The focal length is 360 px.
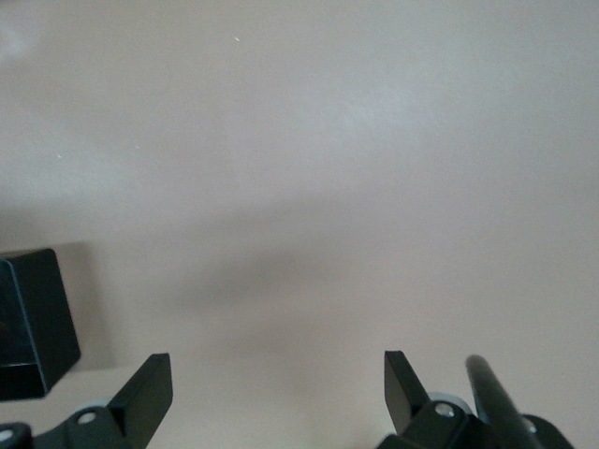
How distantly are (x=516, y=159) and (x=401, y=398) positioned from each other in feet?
1.866

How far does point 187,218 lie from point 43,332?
0.296 meters

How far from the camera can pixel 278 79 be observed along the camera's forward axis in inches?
22.42

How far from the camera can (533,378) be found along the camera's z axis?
0.644 m

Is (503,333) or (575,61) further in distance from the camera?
(503,333)

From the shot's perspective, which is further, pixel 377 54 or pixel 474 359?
pixel 377 54

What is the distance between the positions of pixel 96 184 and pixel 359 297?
1.629 feet

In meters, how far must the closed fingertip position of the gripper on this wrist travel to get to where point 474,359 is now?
0.125

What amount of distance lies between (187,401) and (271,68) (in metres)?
0.628

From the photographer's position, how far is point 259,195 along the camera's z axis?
1.997 ft

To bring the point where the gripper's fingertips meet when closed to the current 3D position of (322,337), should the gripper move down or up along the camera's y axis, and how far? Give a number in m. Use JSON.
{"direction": "down", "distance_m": 0.141}

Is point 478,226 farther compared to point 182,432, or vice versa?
point 182,432

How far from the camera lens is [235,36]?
560 mm

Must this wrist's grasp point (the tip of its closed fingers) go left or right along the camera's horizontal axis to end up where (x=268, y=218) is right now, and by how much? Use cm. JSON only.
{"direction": "left", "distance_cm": 4.6}

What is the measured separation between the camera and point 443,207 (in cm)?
59.4

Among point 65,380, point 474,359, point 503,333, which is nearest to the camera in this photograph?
point 474,359

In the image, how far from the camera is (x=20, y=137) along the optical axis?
2.010ft

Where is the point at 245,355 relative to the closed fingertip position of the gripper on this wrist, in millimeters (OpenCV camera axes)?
(-93, 181, 506)

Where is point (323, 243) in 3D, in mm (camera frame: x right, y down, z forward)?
(37, 30, 619)

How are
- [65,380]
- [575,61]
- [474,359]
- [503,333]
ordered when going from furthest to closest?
[65,380] > [503,333] > [575,61] > [474,359]

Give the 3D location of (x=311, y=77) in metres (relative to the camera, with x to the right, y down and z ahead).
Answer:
(0.015, -0.233, 0.566)

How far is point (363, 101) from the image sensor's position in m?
0.569

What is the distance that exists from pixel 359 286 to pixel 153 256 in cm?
36.9

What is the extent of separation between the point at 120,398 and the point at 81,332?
68.6 centimetres

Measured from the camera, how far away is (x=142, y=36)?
0.569m

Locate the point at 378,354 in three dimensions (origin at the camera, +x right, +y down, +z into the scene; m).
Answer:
(0.139, 0.232, 0.654)

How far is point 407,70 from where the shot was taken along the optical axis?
555 mm
